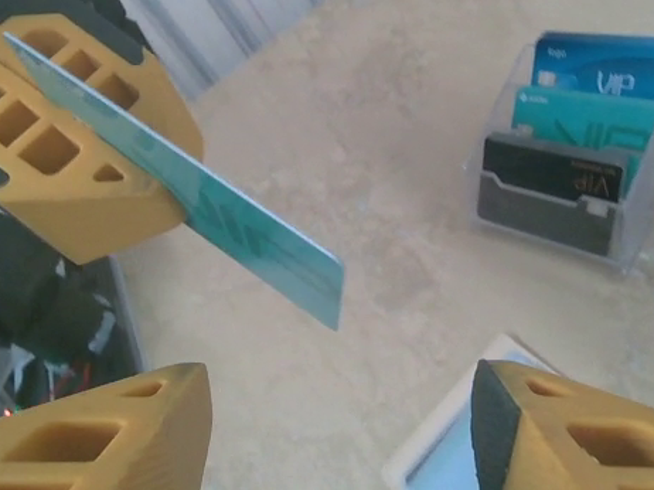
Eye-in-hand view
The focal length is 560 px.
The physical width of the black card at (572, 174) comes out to 0.03 m.
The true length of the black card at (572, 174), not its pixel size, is 0.08 m.
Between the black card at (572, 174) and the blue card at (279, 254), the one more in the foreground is the blue card.
